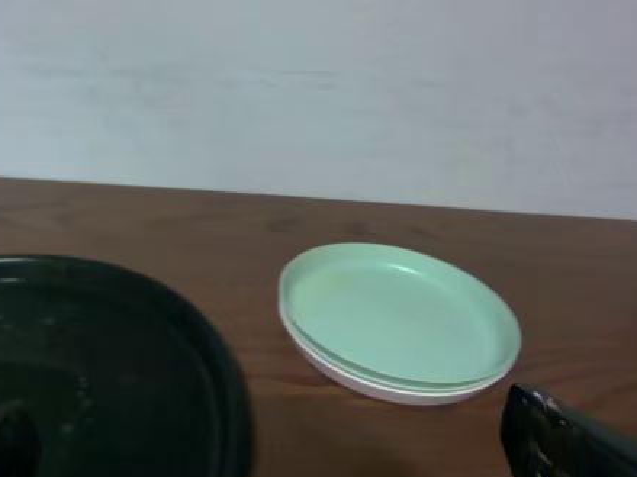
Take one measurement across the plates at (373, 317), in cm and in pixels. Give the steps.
True size ≈ 17.7 cm
Endpoints: (279, 286), (513, 364)
Apparent size = √((513 - 279)² + (364 - 286)²) = 247 px
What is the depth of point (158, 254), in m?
0.47
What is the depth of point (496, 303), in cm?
38.6
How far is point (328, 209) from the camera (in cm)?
58.6
